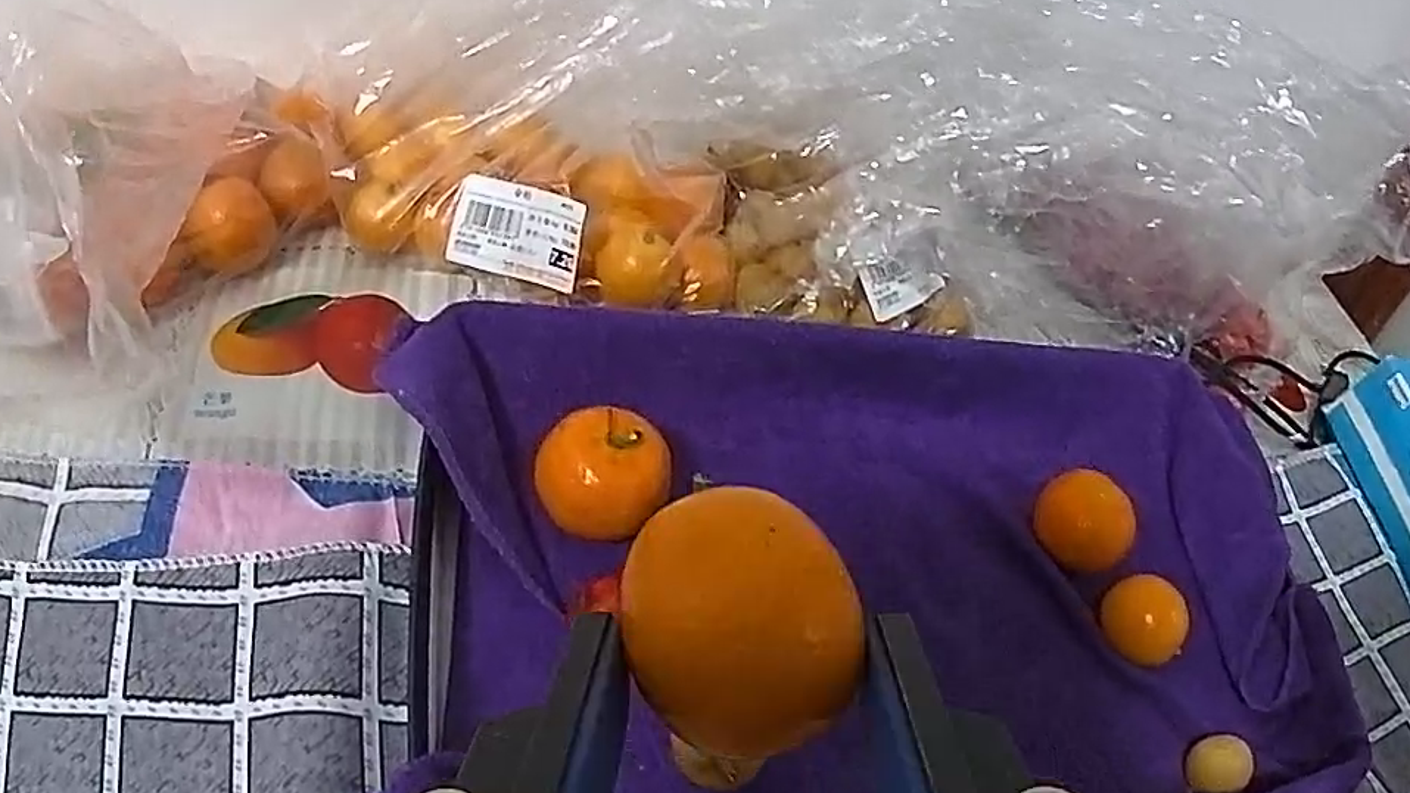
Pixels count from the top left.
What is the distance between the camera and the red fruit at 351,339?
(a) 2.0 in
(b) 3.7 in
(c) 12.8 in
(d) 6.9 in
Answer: c
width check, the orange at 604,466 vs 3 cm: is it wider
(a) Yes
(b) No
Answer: a
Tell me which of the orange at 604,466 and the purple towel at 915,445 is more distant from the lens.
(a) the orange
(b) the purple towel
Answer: b
